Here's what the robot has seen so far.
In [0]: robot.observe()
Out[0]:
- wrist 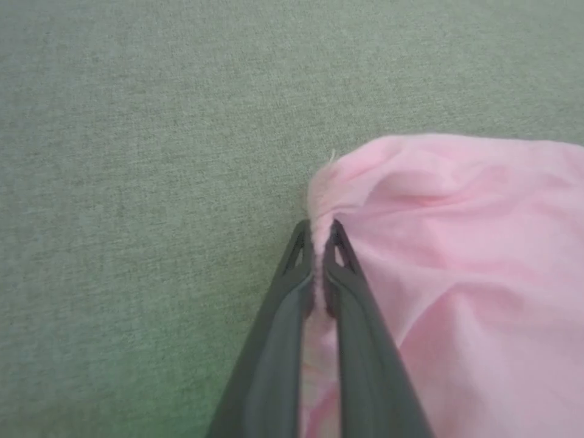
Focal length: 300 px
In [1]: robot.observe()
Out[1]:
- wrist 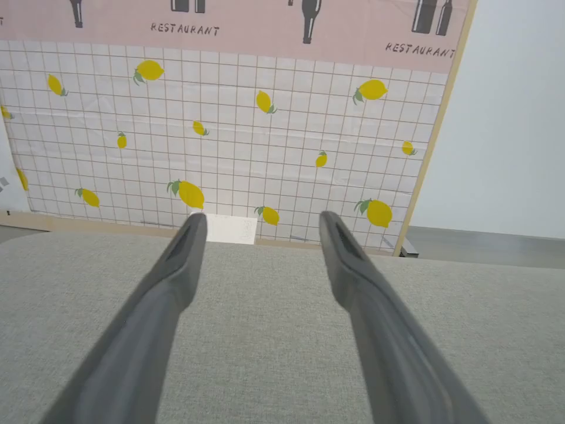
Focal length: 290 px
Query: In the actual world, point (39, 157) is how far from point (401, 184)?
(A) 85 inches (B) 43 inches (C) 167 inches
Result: B
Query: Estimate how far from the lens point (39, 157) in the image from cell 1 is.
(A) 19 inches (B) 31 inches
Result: B
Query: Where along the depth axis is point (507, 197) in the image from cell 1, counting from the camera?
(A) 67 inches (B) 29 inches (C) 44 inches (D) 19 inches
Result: C
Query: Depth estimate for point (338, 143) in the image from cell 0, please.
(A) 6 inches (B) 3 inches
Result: A
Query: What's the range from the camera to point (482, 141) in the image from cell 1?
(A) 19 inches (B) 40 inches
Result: B
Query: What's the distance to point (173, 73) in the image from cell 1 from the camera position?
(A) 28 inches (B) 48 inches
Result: A
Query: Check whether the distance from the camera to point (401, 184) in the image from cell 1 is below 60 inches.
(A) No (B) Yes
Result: B
